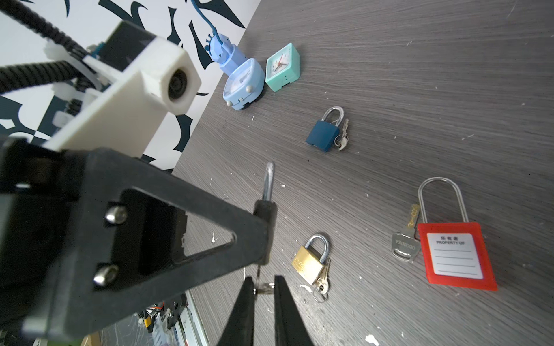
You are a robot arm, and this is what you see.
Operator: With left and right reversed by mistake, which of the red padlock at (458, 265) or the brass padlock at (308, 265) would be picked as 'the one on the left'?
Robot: the red padlock
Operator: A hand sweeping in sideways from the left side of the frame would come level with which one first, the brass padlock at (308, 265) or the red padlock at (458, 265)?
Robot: the brass padlock
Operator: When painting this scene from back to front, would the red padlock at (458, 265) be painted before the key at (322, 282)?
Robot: no
